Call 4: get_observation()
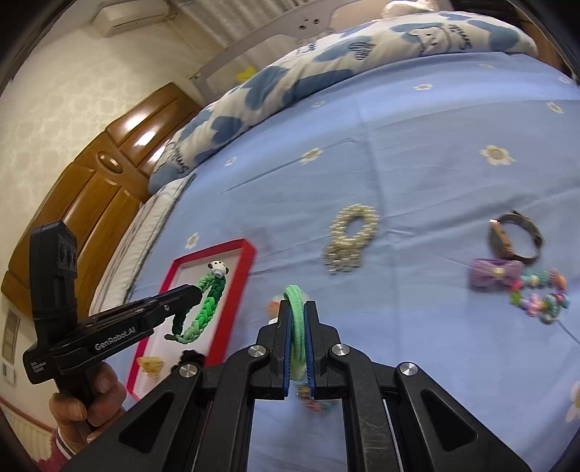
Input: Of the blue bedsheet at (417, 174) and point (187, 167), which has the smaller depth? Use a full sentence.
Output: Of point (187, 167) and the blue bedsheet at (417, 174), the one nearer the lens is the blue bedsheet at (417, 174).
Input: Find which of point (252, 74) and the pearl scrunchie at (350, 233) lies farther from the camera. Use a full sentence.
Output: Of point (252, 74) and the pearl scrunchie at (350, 233), the one sitting further away is point (252, 74).
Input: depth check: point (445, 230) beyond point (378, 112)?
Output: no
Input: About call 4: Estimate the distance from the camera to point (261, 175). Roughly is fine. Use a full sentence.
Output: In camera coordinates, point (261, 175) has a depth of 48 centimeters.
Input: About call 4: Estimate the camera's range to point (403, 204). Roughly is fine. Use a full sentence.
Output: Seen from the camera, point (403, 204) lies at a depth of 23 centimeters.
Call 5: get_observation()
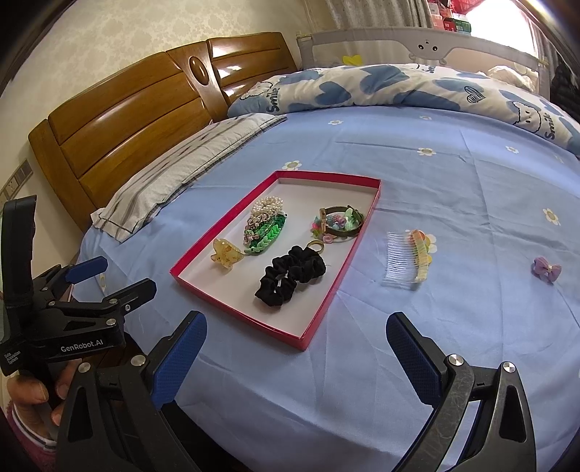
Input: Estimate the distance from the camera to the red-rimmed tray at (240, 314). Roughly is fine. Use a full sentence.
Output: From the viewpoint of this photo, the red-rimmed tray at (240, 314) is 21 centimeters away.
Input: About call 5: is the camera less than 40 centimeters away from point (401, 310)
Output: yes
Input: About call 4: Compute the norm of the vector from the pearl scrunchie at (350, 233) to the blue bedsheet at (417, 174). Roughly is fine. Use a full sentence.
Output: The estimated distance from the blue bedsheet at (417, 174) to the pearl scrunchie at (350, 233) is 12 centimeters.
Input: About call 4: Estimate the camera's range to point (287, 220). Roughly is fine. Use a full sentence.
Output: Point (287, 220) appears at a camera distance of 33 centimeters.
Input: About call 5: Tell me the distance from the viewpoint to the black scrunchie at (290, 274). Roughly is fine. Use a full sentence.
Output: The range from the camera to the black scrunchie at (290, 274) is 24 centimeters.
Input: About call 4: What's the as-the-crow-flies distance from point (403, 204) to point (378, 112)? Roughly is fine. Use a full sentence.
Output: Point (403, 204) and point (378, 112) sit about 28 centimeters from each other.
